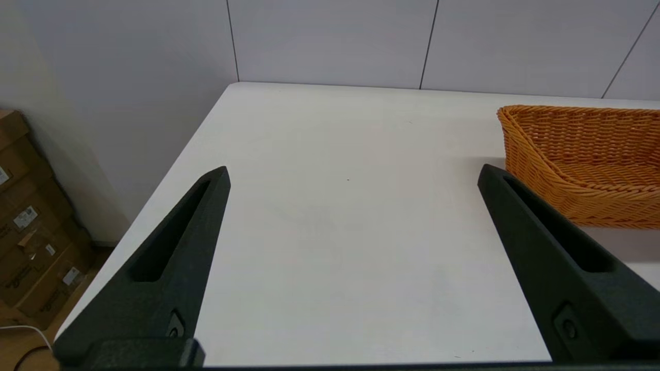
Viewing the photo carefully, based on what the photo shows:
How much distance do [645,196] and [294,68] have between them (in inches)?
22.45

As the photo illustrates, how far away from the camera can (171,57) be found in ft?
2.13

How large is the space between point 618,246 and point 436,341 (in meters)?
0.26

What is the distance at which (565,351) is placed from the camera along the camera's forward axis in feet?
0.26

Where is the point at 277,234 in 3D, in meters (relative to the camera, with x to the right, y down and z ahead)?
(-0.064, 0.050, 0.370)

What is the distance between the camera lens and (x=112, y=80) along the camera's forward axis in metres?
0.69

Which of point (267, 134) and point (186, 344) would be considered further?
point (267, 134)

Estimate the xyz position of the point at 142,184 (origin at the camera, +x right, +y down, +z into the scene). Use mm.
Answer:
(-513, -16, 879)

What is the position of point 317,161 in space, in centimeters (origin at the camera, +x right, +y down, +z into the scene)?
(-2.6, -4.2, 48.0)

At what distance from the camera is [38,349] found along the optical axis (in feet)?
3.02

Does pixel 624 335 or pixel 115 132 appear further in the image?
pixel 115 132

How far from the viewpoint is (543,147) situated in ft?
1.57

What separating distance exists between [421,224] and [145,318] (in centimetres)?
36.0

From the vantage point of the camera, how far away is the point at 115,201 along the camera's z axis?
926 millimetres

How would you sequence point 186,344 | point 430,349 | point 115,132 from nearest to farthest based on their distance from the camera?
1. point 186,344
2. point 430,349
3. point 115,132

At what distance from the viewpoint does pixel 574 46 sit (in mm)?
633

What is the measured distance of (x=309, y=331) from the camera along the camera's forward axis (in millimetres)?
289

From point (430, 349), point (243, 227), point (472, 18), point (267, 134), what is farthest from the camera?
point (472, 18)

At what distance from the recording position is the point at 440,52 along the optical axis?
2.106 feet

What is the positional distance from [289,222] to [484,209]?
0.812 feet

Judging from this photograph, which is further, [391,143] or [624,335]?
[391,143]

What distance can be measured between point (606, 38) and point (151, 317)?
2.773ft

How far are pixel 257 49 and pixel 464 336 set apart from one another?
59.2 centimetres
